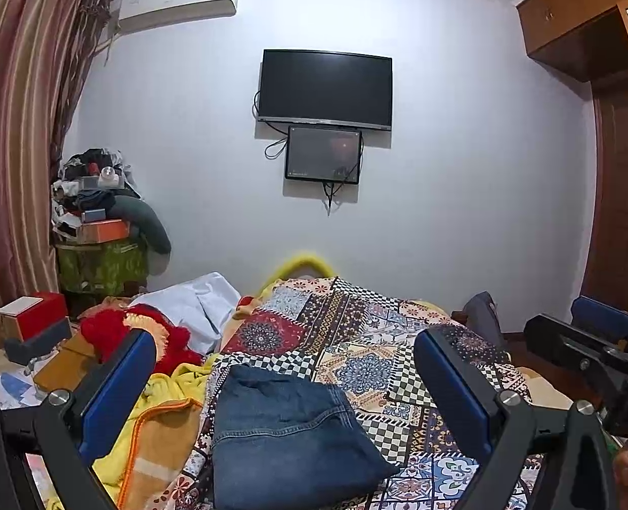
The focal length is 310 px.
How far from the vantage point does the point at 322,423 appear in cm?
42.4

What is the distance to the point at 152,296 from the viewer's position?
98.2 cm

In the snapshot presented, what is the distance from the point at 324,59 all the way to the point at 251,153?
68.1 cm

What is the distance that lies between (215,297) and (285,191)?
0.828 meters

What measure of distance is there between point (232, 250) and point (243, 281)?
0.199 meters

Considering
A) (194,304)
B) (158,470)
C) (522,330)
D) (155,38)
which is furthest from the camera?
(522,330)

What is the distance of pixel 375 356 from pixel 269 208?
124.2 cm

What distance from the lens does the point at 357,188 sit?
5.593ft

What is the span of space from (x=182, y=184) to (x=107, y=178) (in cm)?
46.4

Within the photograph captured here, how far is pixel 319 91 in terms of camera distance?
1.527m

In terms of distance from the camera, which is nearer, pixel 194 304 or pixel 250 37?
pixel 194 304

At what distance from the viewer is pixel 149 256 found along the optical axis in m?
1.804

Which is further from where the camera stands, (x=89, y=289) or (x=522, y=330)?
(x=522, y=330)

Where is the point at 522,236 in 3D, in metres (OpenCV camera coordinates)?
(1.398, -0.110, 1.740)

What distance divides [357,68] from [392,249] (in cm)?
105.5

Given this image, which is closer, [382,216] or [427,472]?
[427,472]

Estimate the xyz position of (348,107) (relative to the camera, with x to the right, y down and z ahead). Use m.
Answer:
(0.199, -0.792, 1.545)

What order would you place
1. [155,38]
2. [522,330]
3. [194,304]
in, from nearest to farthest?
[194,304] → [155,38] → [522,330]

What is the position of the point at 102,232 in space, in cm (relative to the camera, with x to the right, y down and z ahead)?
(-103.0, -10.3, 127.2)

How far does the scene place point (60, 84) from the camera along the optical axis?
4.161ft

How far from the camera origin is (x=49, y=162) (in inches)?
50.23

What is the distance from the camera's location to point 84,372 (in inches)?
22.44

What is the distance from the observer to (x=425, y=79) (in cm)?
154.9
